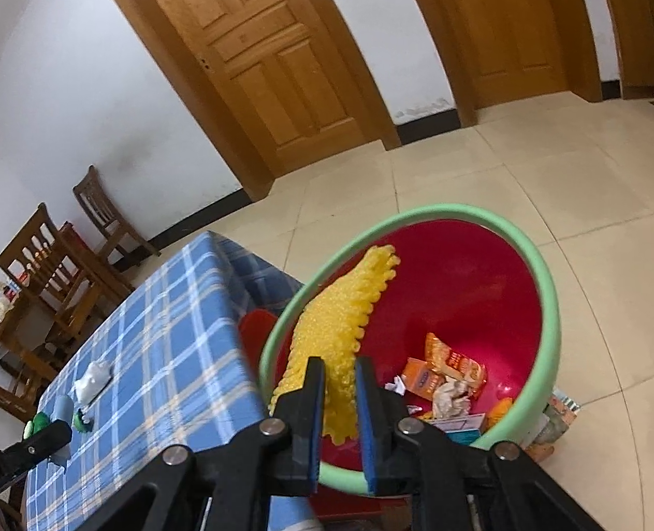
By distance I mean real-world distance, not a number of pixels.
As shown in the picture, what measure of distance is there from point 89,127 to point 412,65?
2.059 meters

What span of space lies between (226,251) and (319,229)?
0.939m

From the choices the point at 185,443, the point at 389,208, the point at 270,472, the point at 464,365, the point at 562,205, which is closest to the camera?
the point at 270,472

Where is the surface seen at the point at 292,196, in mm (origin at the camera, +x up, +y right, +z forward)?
(393, -194, 1771)

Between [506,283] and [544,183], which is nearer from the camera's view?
[506,283]

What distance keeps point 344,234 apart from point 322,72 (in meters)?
1.011

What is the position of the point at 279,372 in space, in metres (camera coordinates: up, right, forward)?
(-0.094, -0.043, 0.268)

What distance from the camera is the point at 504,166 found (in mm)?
1125

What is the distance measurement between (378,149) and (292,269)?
0.895 meters

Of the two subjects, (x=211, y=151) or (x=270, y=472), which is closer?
(x=270, y=472)

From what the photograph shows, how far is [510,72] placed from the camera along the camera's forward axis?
138.0 centimetres

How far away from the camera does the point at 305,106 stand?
171.7cm

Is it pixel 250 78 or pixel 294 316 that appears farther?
pixel 250 78

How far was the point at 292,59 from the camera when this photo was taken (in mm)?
1514

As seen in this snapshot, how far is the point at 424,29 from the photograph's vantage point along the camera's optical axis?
116.2 cm

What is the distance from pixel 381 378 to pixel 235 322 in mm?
218

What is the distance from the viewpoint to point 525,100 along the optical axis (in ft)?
4.785

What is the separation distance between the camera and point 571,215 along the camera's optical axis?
0.805 meters

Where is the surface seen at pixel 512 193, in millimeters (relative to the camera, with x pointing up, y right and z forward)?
(276, 677, 1006)

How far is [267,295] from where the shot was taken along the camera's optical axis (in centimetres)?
55.4

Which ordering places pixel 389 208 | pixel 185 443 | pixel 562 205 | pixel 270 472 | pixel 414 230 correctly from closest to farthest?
pixel 270 472 → pixel 185 443 → pixel 414 230 → pixel 562 205 → pixel 389 208

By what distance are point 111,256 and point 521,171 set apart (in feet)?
9.823

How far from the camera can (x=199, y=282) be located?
36.1 centimetres
